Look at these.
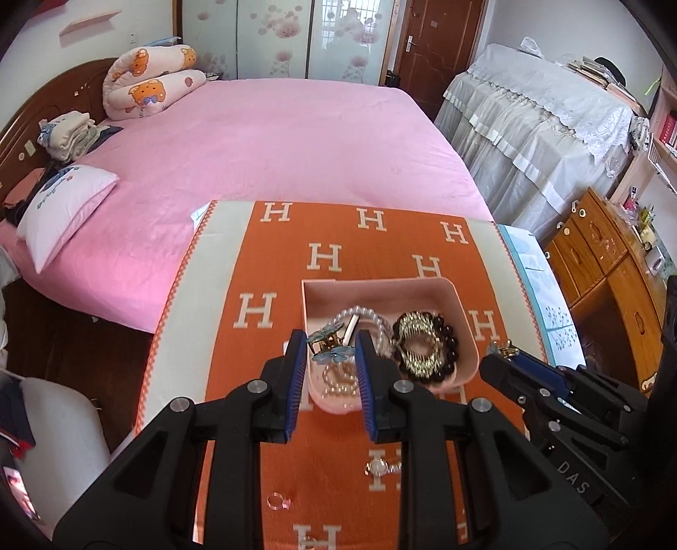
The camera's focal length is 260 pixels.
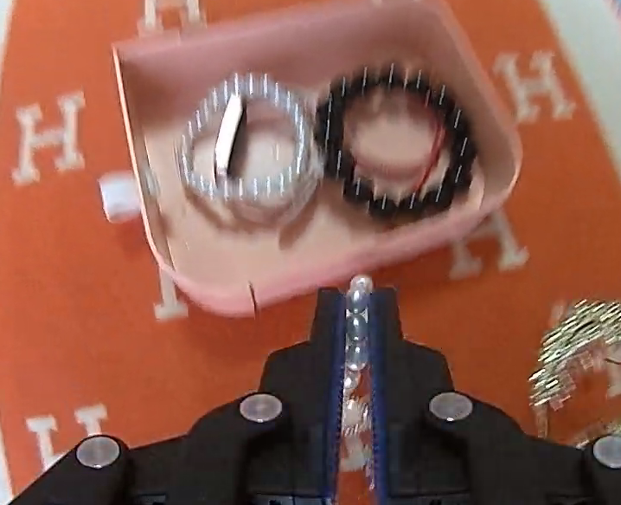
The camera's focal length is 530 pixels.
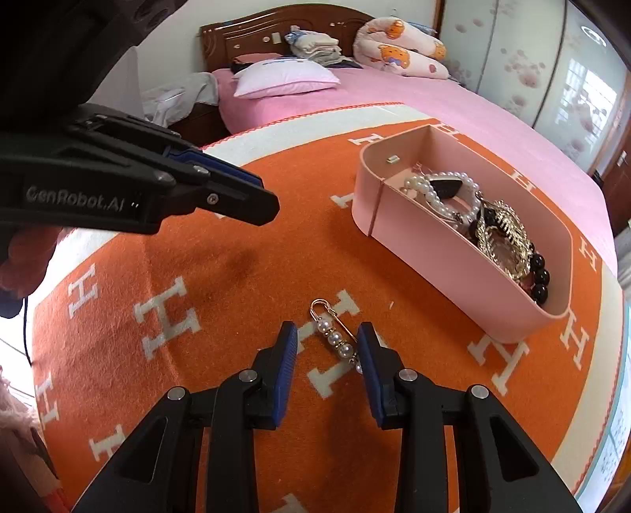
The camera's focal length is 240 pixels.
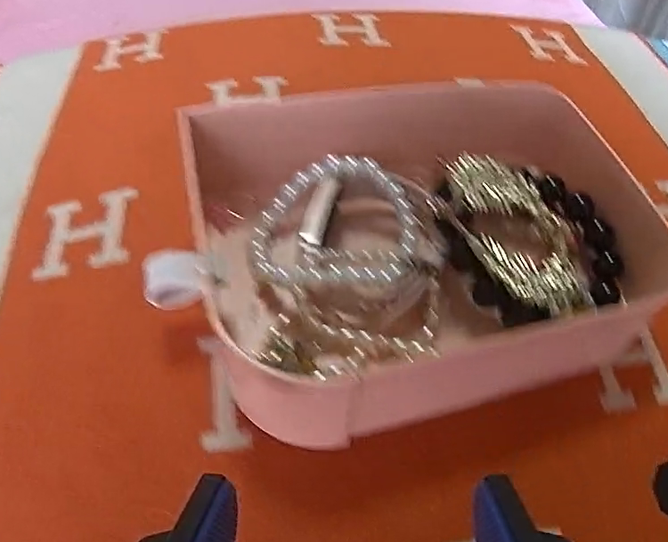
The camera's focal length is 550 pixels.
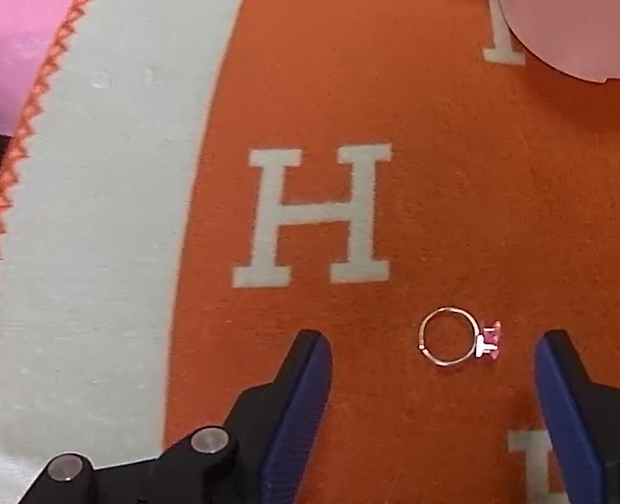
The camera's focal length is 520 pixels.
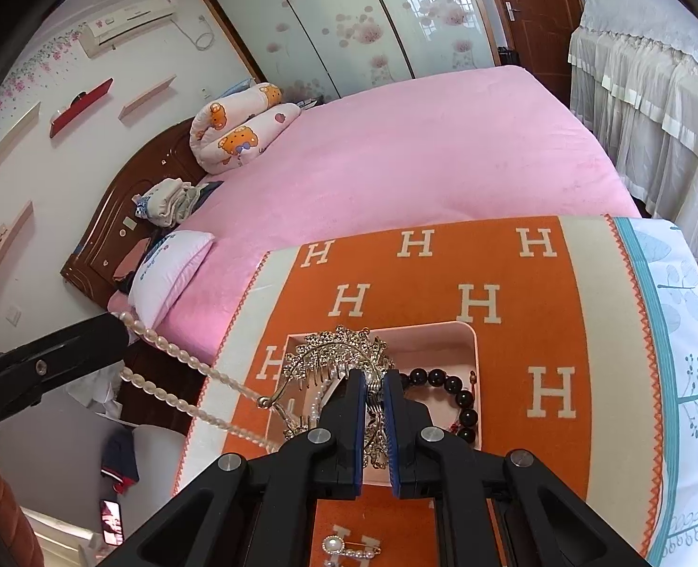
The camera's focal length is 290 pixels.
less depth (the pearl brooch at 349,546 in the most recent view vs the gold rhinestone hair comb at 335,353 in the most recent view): The gold rhinestone hair comb.
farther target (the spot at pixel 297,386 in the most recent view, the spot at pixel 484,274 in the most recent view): The spot at pixel 484,274 in the most recent view.
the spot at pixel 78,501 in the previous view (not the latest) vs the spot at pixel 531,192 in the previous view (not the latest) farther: The spot at pixel 531,192 in the previous view (not the latest).
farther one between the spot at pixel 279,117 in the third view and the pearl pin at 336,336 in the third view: The spot at pixel 279,117 in the third view.
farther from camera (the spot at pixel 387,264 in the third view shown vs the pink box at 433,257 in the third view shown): The spot at pixel 387,264 in the third view shown.
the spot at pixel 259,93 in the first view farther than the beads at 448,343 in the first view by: 92.0 centimetres.
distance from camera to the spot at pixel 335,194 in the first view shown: 63.6 centimetres.
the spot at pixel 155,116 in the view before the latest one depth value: 16.8 centimetres.
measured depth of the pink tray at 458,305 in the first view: 26.7 centimetres.
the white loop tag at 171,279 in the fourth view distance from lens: 17.9 centimetres.
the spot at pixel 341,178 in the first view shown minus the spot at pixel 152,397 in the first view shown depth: 48.1 centimetres.
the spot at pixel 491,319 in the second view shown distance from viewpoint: 25.8 centimetres.
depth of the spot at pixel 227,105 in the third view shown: 80.9 centimetres.
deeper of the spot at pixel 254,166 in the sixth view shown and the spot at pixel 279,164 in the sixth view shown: The spot at pixel 254,166 in the sixth view shown.
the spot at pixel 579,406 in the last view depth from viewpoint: 16.1 centimetres.
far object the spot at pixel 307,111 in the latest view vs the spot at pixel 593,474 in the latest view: The spot at pixel 307,111 in the latest view.
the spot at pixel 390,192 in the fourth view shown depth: 22.2 centimetres.
